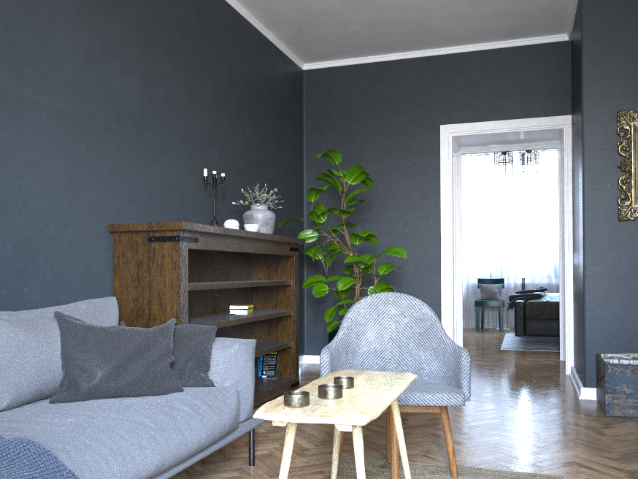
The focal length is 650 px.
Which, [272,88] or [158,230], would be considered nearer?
[158,230]

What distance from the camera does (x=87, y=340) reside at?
247 centimetres

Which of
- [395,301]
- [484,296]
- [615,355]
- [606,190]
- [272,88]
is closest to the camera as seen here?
[395,301]

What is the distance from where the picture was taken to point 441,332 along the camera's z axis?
2.95 metres

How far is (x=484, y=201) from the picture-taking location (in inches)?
409

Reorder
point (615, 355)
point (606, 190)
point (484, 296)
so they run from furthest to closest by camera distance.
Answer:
point (484, 296) > point (606, 190) > point (615, 355)

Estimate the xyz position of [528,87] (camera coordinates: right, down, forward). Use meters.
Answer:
(1.88, -1.36, 5.94)

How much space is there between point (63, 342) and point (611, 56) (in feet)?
13.6

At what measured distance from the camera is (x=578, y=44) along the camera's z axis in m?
4.99

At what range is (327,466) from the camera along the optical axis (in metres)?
2.99

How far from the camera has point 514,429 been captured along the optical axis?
370 centimetres

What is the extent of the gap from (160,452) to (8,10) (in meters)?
2.01

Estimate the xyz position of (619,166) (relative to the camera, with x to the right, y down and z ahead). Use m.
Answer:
(2.09, -0.50, 4.58)

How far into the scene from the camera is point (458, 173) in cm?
699

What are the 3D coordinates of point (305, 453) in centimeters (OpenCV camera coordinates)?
(-7, 107, 321)

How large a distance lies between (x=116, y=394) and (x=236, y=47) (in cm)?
336

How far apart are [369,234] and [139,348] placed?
3104 mm

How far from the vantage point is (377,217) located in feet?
20.7

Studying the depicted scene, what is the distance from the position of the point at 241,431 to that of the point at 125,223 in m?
1.29

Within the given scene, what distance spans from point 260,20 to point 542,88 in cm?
256

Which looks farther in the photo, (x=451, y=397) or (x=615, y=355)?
(x=615, y=355)

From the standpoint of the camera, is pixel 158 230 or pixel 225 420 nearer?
pixel 225 420

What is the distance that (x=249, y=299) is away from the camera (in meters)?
5.09
